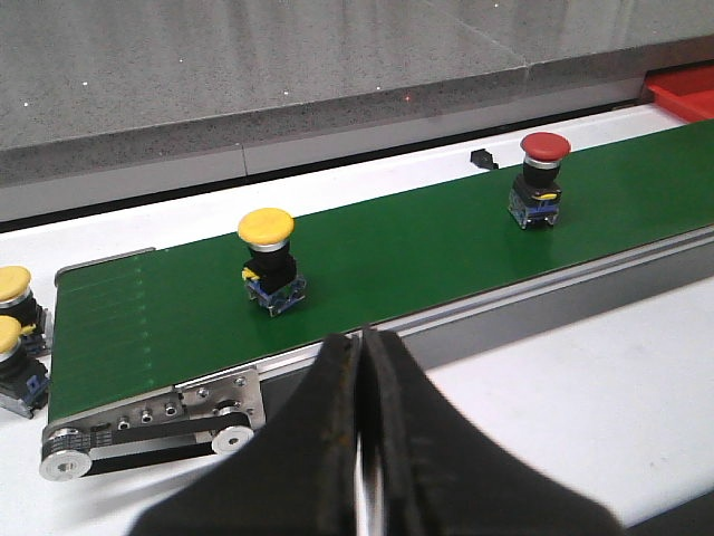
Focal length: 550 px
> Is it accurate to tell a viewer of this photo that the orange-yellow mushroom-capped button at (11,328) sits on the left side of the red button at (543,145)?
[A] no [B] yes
[B]
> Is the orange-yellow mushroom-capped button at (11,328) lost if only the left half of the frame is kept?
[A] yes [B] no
[B]
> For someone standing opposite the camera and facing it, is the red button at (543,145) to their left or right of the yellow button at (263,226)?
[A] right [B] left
[B]
